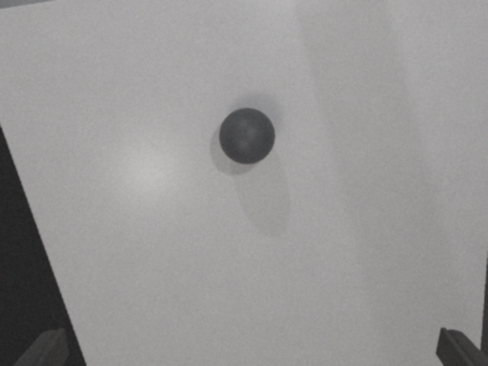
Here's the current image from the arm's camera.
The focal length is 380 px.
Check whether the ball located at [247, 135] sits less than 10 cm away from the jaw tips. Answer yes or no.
no
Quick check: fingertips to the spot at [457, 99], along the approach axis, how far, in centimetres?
~32.7 cm
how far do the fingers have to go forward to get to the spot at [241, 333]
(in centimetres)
~31.8 cm
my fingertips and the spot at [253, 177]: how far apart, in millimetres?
~323 mm
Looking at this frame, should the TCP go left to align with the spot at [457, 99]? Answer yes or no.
no
